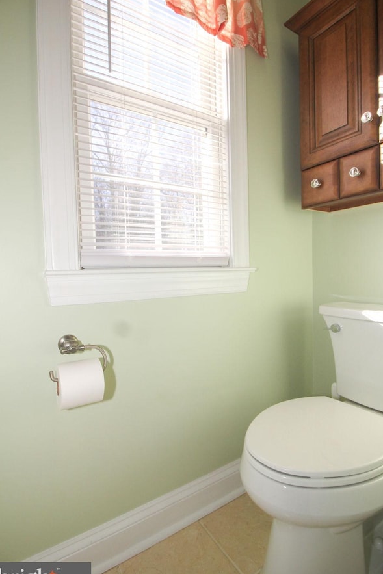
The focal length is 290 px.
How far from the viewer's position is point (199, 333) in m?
1.23

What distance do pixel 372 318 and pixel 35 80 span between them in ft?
4.52

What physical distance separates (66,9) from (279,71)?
99 cm

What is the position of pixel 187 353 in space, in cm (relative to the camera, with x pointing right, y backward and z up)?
(-2, -120, -27)

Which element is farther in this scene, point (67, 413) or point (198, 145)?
point (198, 145)

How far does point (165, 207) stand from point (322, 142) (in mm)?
719

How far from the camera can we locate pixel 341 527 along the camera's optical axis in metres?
0.79

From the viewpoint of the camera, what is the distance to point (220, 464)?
132 cm

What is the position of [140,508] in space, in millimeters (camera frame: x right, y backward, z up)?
(-191, -1110, -827)

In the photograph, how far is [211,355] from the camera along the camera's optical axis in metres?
1.27

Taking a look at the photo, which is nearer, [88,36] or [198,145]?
[88,36]

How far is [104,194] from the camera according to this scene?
101 centimetres

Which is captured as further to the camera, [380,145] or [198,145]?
[198,145]

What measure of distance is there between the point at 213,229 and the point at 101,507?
1.12 m

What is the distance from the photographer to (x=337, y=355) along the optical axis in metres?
1.24

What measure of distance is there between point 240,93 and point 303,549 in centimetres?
166

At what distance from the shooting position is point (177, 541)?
3.71 feet

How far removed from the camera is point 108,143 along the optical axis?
3.33ft

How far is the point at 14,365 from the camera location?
2.92 feet

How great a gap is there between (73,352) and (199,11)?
129cm

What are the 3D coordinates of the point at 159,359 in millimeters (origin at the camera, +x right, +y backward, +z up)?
(-122, -1136, -280)
